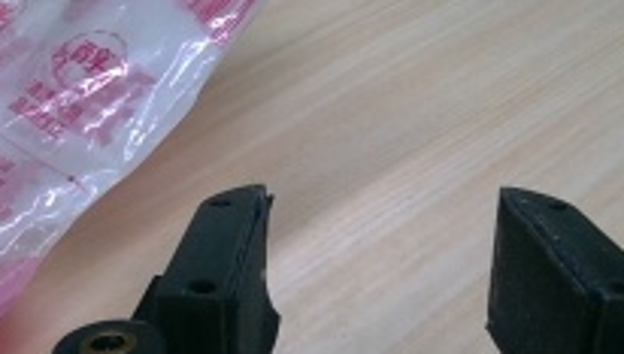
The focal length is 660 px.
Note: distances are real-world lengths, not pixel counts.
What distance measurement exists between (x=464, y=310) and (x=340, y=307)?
0.112ft

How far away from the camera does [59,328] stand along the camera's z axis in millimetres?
167

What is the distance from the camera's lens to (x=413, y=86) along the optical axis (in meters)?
0.25

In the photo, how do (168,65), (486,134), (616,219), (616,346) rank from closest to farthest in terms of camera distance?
(616,346) → (168,65) → (616,219) → (486,134)

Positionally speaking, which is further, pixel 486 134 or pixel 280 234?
pixel 486 134

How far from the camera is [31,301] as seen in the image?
17.3cm

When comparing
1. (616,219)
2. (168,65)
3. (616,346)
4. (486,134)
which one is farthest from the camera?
(486,134)

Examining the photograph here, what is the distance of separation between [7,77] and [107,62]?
0.03 meters

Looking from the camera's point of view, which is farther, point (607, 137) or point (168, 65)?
point (607, 137)

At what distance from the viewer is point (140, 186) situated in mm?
204

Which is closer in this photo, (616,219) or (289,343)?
(289,343)

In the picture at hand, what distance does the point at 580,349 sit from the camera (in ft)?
0.25

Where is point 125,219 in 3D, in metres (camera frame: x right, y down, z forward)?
(-0.054, 0.013, 0.194)

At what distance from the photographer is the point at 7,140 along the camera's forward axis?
0.554 feet

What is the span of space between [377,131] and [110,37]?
0.09 m

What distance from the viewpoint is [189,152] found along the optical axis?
0.21 m

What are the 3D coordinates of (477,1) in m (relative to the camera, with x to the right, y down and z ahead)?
(0.072, -0.075, 0.290)

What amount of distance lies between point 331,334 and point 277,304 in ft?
0.06

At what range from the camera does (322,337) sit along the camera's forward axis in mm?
169

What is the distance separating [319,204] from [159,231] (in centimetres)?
4.8

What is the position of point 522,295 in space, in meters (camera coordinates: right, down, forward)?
(0.031, 0.017, 0.094)

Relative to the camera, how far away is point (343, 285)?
181mm

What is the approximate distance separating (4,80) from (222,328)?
13.2cm
